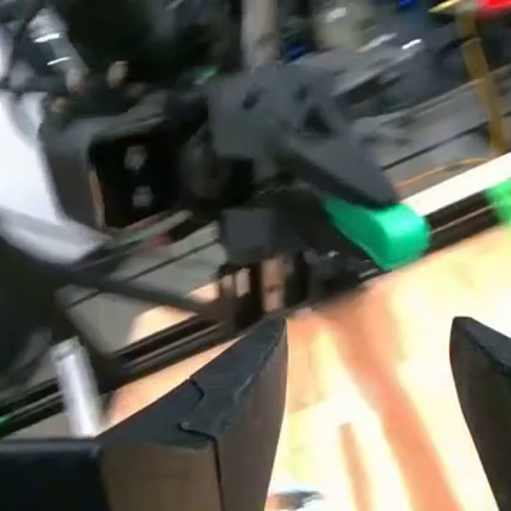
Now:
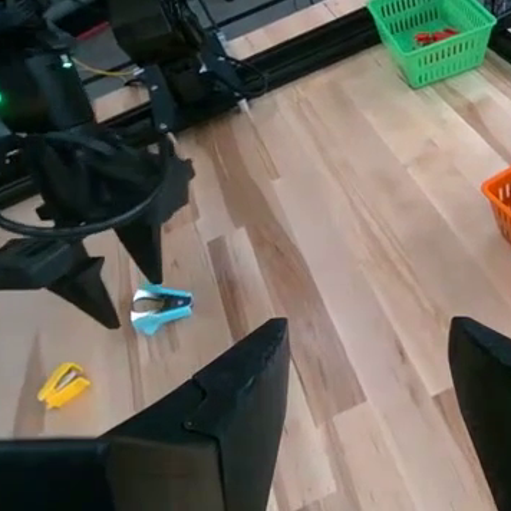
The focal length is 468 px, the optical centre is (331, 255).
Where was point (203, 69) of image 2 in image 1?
[334, 250]
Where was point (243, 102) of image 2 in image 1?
[367, 281]
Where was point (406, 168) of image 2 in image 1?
out of view
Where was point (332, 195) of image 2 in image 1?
hidden
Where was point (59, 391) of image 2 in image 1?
out of view
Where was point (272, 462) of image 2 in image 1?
on the gripper
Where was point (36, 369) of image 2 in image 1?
out of view
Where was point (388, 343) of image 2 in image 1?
out of view
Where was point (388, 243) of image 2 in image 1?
out of view
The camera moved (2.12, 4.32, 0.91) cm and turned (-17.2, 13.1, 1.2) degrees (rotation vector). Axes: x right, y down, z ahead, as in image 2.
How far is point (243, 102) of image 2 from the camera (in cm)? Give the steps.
Match in image 1: (367, 281)
Lens distortion: small
Without the rotation = (367, 281) rotated by (17.2, -13.1, -1.2) degrees = (257, 137)
Shift in y = 137 - 102 = 35 px
Pixels from centre = 137 - 255 = -118 px
Depth = (focal length × move down - pixels from centre × move ahead) / shift = (468 × 4.32 - (-118) × 0.91) / 35 = (2021.76 - (-107.38)) / 35 = 2129.14 / 35 = 60.8 cm
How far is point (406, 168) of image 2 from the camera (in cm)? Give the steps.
Match in image 1: out of view, so can't triangulate
Depth by eye ≈ 48.9 cm
